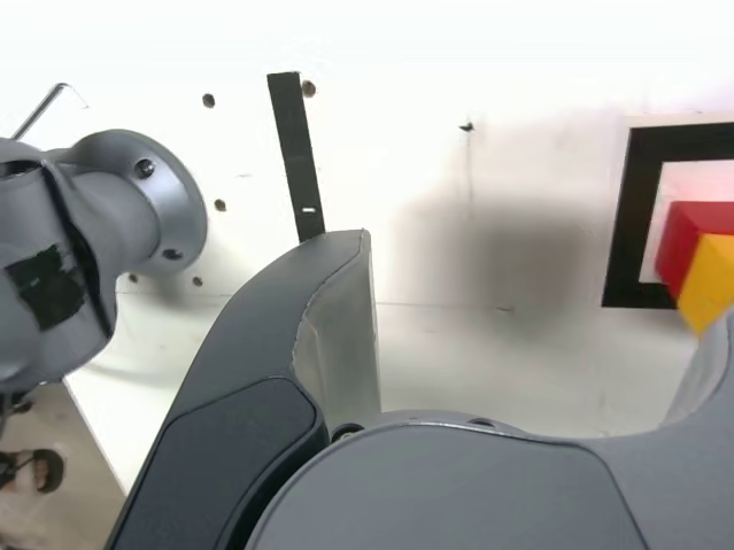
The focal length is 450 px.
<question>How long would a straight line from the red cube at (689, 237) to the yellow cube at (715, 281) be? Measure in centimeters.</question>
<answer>3.2 centimeters</answer>
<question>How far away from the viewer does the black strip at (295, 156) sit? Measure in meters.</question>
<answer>0.272 meters</answer>
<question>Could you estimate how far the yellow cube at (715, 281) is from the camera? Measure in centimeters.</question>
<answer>19.0 centimeters</answer>
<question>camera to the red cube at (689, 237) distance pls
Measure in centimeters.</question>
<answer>21.3 centimeters</answer>
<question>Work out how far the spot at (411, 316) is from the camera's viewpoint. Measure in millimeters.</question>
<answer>308 millimeters</answer>
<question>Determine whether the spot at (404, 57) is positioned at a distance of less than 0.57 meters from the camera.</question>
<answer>yes</answer>
